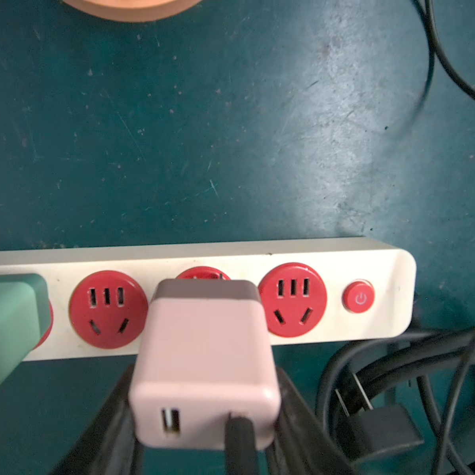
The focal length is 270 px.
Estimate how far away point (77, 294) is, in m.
0.123
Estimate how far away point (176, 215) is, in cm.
14.9
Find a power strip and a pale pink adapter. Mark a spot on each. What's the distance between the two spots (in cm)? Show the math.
Power strip: at (363, 263), depth ≈ 13.3 cm
Pale pink adapter: at (205, 378), depth ≈ 6.9 cm
Gap across the image ≈ 8.2 cm
Depth gap = 13.3 - 6.9 = 6.4 cm
Straight-line distance = sqrt(gap across the image^2 + depth gap^2) = sqrt(8.2^2 + 6.4^2) = 10.4 cm
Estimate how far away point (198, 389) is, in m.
0.067
